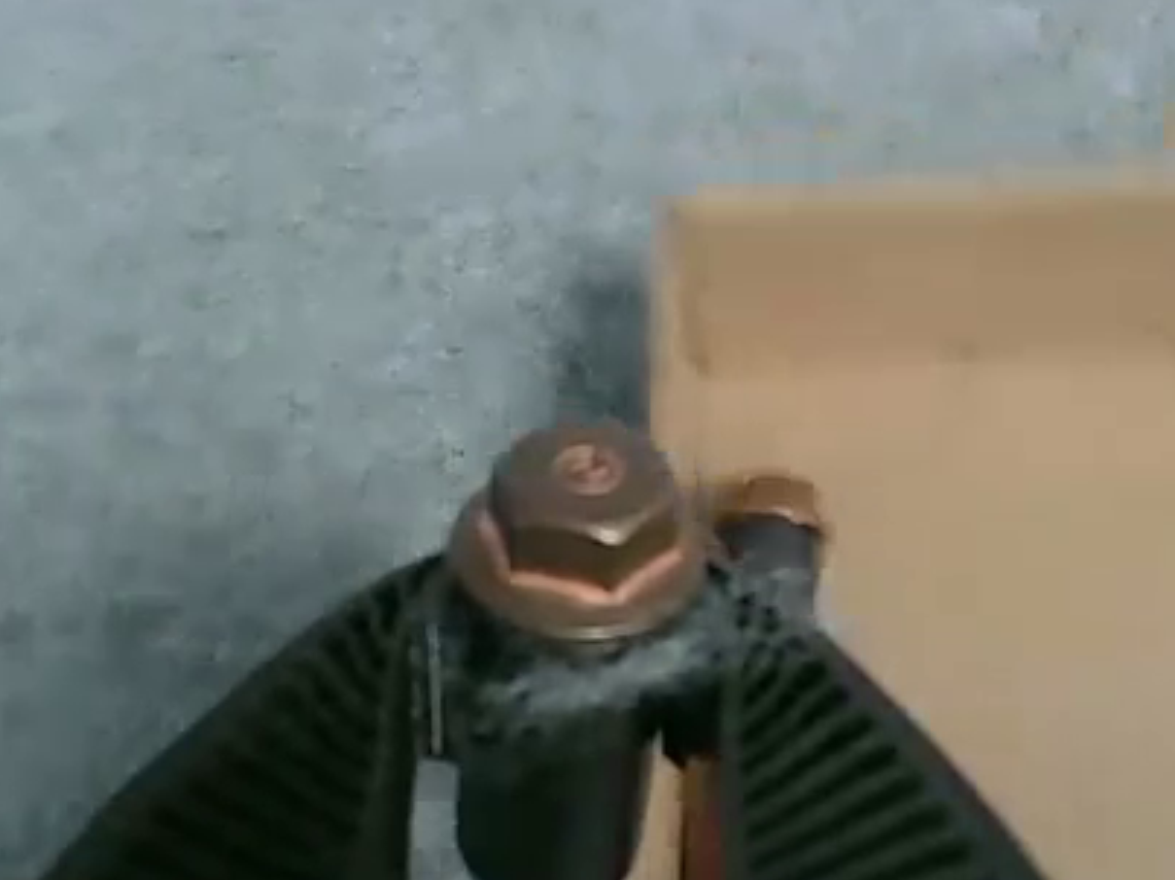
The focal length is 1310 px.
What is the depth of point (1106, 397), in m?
0.238
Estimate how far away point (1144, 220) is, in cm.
21.4
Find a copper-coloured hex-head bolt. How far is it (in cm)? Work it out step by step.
Position in the image: (581, 546)
Edge pixels: (453, 531), (704, 531)
Apparent size = 704 - 453 = 251 px
Physical size ≈ 2.1 cm
Distance = focal length · physical size / apparent size = 1310 · 2.1 / 251 = 11.0 cm
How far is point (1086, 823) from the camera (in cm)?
19.7
